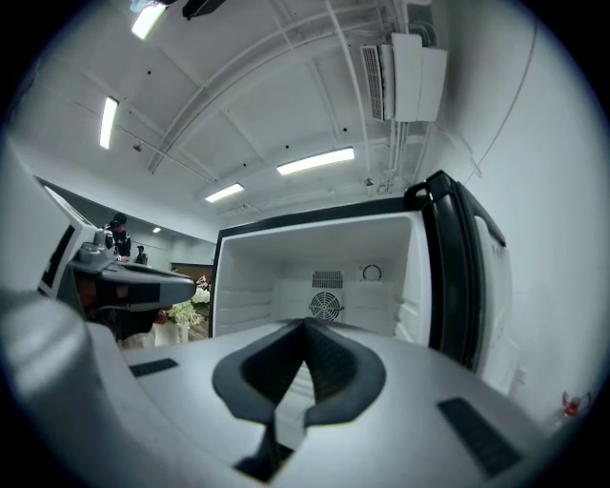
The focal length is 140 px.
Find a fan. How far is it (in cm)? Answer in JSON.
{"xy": [326, 305], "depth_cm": 36.6}
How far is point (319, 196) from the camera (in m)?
3.340
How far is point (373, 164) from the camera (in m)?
2.345
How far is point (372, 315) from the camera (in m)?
0.311
